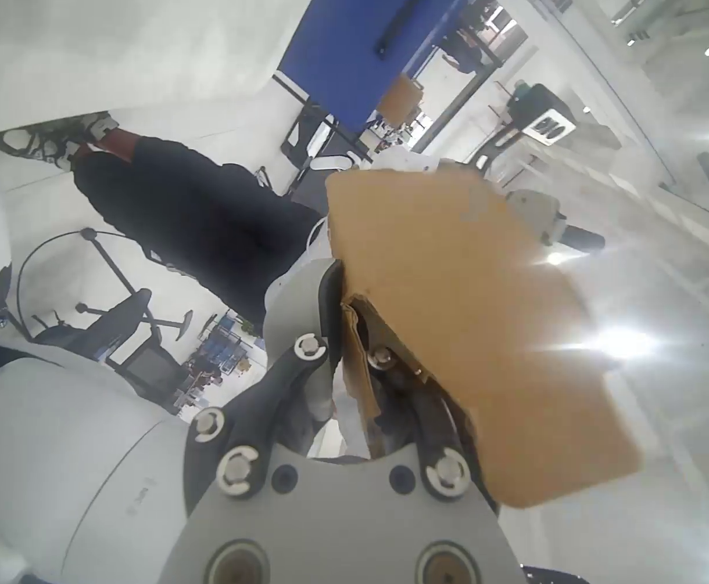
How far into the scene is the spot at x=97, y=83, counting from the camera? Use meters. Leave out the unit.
0.184
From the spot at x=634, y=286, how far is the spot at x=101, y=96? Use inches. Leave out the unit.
237.6
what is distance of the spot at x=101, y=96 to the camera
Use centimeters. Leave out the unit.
19.4
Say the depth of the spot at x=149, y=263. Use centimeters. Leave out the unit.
189.2
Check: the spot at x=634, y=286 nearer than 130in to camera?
No
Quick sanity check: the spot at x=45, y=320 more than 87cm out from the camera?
Yes
